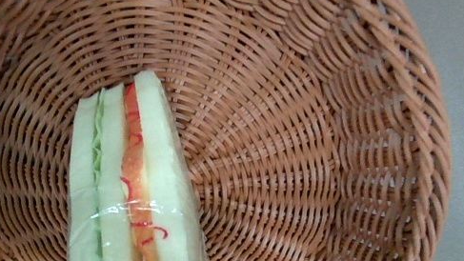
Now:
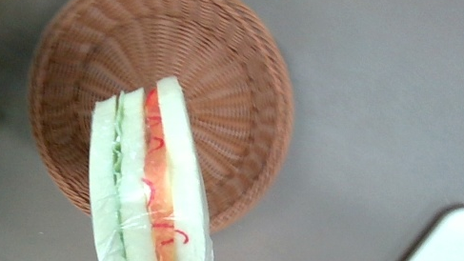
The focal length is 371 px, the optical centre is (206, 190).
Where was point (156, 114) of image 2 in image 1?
moved
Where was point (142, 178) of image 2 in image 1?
moved
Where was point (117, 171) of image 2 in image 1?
moved
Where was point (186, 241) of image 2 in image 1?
moved
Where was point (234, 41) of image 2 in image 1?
[307, 35]
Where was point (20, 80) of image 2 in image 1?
out of view
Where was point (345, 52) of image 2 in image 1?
out of view
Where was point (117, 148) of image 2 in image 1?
moved
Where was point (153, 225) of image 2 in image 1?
moved
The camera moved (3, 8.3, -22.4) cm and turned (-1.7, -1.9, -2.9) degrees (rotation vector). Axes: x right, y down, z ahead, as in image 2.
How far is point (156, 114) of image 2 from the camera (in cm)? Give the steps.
Same point in image 1: it moved, so can't triangulate
Depth by eye ≈ 16.1 cm
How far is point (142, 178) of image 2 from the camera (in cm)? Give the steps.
Same point in image 1: it moved, so can't triangulate
Depth by eye ≈ 14.7 cm
